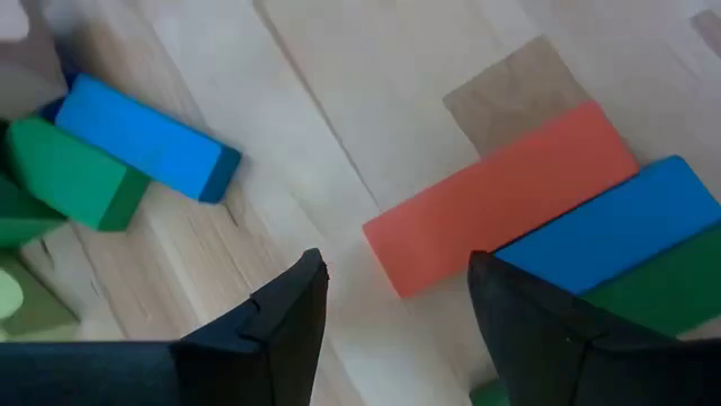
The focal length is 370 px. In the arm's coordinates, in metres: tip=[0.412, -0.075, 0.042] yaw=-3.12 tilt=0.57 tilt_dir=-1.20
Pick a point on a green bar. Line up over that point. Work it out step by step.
Green bar: at (659, 294)
Going straight down, the gripper lands at: (403, 271)
Offset right in the image: about 0.081 m
Offset up in the image: about -0.007 m
Image right, in the arm's axes = (cos(yaw), sin(yaw)) = (cos(-3.12), sin(-3.12)) = (-1.000, -0.022)
Image up, in the arm's axes = (-sin(yaw), cos(yaw)) = (0.022, -1.000)
Move = offset right * image right + offset up * image up = 0.081 * (-1.000, -0.022) + (-0.007) * (0.022, -1.000) = (-0.081, 0.005) m
Target = tip + move = (0.412, -0.075) + (-0.081, 0.005) = (0.331, -0.070) m
Distance to move = sqrt((-0.081)^2 + 0.005^2) = 0.081 m
Already lined up (within 0.02 m)? 0.081 >= 0.02, so no
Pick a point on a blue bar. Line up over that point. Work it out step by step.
Blue bar: at (608, 230)
Going straight down, the gripper lands at: (403, 271)
Offset right in the image: about 0.066 m
Offset up in the image: about 0.014 m
Image right, in the arm's axes = (cos(yaw), sin(yaw)) = (cos(-3.12), sin(-3.12)) = (-1.000, -0.022)
Image up, in the arm's axes = (-sin(yaw), cos(yaw)) = (0.022, -1.000)
Move = offset right * image right + offset up * image up = 0.066 * (-1.000, -0.022) + 0.014 * (0.022, -1.000) = (-0.066, -0.015) m
Target = tip + move = (0.412, -0.075) + (-0.066, -0.015) = (0.346, -0.090) m
Distance to move = sqrt((-0.066)^2 + (-0.015)^2) = 0.068 m
Already lined up (within 0.02 m)? 0.068 >= 0.02, so no
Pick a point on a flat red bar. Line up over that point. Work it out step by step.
Flat red bar: at (497, 193)
Going straight down, the gripper lands at: (403, 271)
Offset right in the image: about 0.032 m
Offset up in the image: about 0.026 m
Image right, in the arm's axes = (cos(yaw), sin(yaw)) = (cos(-3.12), sin(-3.12)) = (-1.000, -0.022)
Image up, in the arm's axes = (-sin(yaw), cos(yaw)) = (0.022, -1.000)
Move = offset right * image right + offset up * image up = 0.032 * (-1.000, -0.022) + 0.026 * (0.022, -1.000) = (-0.031, -0.027) m
Target = tip + move = (0.412, -0.075) + (-0.031, -0.027) = (0.381, -0.102) m
Distance to move = sqrt((-0.031)^2 + (-0.027)^2) = 0.041 m
Already lined up (within 0.02 m)? 0.041 >= 0.02, so no
